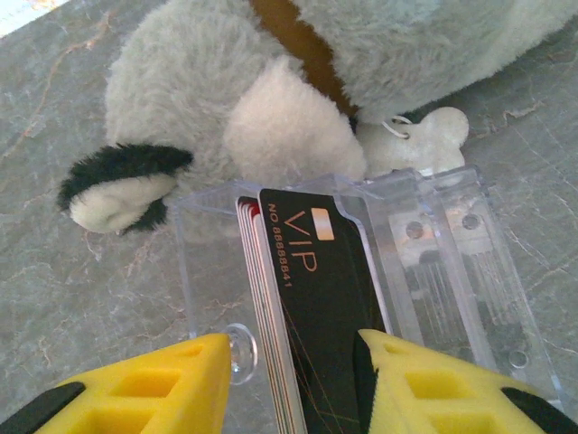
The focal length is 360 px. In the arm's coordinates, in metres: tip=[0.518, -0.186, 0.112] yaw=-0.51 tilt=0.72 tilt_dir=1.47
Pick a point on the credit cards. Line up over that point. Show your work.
Credit cards: pixel (316, 307)
Where the gripper would land: (289, 349)
Offset right in the image: about 0.005 m
Offset up in the image: about 0.011 m
Image right, in the arm's axes = (cos(yaw), sin(yaw)) = (cos(-0.51), sin(-0.51)) = (0.873, -0.488)
Image up, in the arm's axes = (-sin(yaw), cos(yaw)) = (0.488, 0.873)
Move = offset right * image right + offset up * image up = 0.005 * (0.873, -0.488) + 0.011 * (0.488, 0.873) = (0.010, 0.007) m
New position = tip + move = (0.518, -0.186) + (0.010, 0.007) = (0.528, -0.179) m
Distance to move = sqrt(0.010^2 + 0.007^2) = 0.012 m
Lined up already (within 0.02 m)? 0.012 < 0.02, so yes
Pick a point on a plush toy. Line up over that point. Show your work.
Plush toy: pixel (271, 99)
Where the gripper would land: (289, 349)
Offset right in the image: about -0.008 m
Offset up in the image: about 0.077 m
Image right, in the arm's axes = (cos(yaw), sin(yaw)) = (cos(-0.51), sin(-0.51)) = (0.873, -0.488)
Image up, in the arm's axes = (-sin(yaw), cos(yaw)) = (0.488, 0.873)
Move = offset right * image right + offset up * image up = -0.008 * (0.873, -0.488) + 0.077 * (0.488, 0.873) = (0.031, 0.071) m
New position = tip + move = (0.518, -0.186) + (0.031, 0.071) = (0.549, -0.115) m
Distance to move = sqrt(0.031^2 + 0.071^2) = 0.077 m
Lined up already (within 0.02 m)? 0.077 >= 0.02, so no
